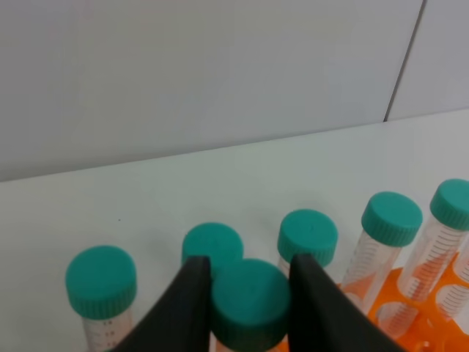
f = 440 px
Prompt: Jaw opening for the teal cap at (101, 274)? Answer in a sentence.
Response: My estimate is 1.9 cm.

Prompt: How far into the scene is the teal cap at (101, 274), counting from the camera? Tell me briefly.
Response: Approximately 13.1 cm.

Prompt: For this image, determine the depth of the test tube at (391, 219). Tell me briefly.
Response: 16.2 cm.

